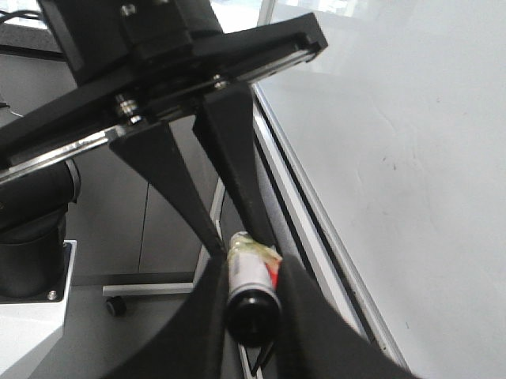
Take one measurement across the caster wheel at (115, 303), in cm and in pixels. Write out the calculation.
Actual size ≈ 6.1 cm
Endpoints: (114, 296), (118, 316)
Apparent size = √((118 - 114)² + (316 - 296)²) = 20 px
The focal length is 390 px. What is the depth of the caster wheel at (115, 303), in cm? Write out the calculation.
Distance = focal length · actual size / apparent size = 390 · 6.1 / 20 = 119.0 cm
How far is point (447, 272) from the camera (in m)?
0.298
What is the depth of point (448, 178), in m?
0.302
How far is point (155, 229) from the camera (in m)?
1.126
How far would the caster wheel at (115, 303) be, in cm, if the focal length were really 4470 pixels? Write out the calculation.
Distance = focal length · actual size / apparent size = 4470 · 6.1 / 20 = 1363.3 cm
